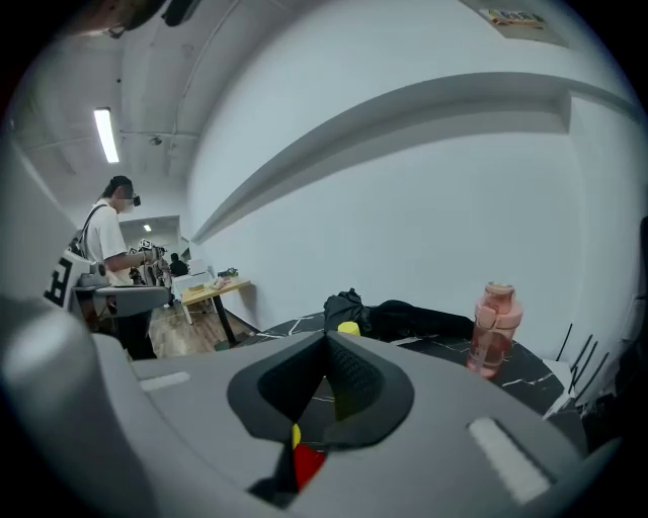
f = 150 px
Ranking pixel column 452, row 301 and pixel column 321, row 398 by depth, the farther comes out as pixel column 452, row 301.
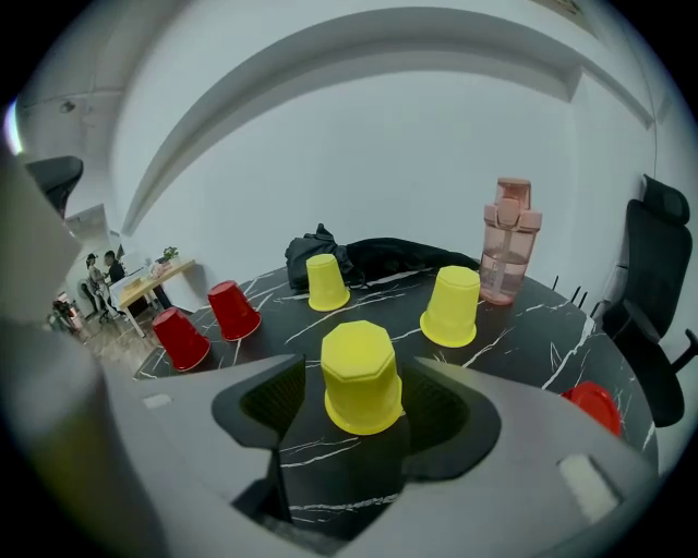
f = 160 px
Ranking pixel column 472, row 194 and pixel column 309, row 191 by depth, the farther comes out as pixel column 309, row 191.
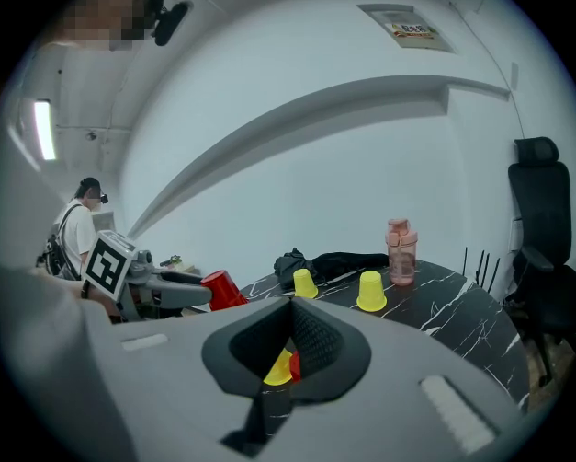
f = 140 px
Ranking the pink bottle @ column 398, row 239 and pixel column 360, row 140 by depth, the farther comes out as pixel column 360, row 140.
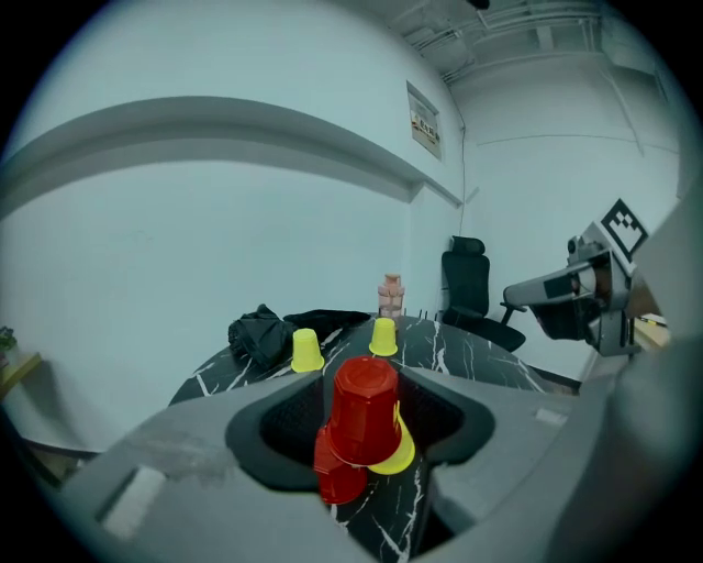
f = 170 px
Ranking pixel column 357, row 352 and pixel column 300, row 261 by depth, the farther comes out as pixel column 300, row 261.
